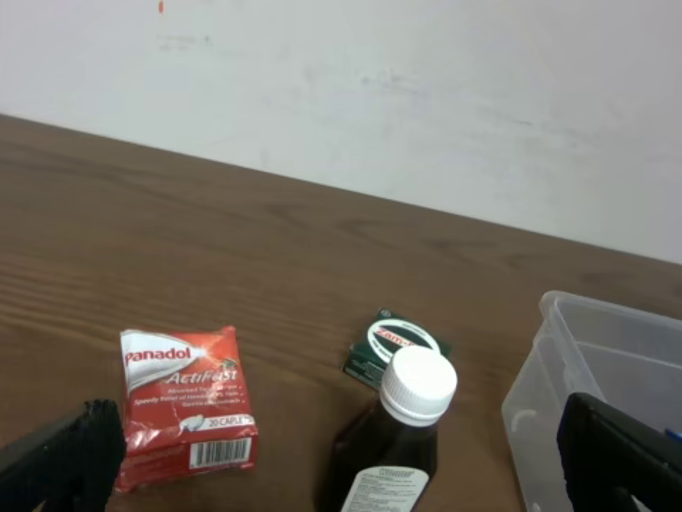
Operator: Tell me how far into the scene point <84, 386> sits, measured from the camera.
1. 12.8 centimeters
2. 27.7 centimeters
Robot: 2.
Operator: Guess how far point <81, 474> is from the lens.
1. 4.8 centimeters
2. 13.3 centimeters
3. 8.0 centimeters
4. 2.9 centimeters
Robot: 3.
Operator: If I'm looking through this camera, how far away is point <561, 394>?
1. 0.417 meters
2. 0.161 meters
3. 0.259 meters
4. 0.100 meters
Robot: 3.
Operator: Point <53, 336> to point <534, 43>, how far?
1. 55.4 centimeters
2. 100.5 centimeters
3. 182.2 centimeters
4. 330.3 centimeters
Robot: 1.
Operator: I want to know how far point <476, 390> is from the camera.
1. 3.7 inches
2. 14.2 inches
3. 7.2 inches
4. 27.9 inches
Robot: 2.
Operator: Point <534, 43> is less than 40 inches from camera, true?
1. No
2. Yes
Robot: 2.
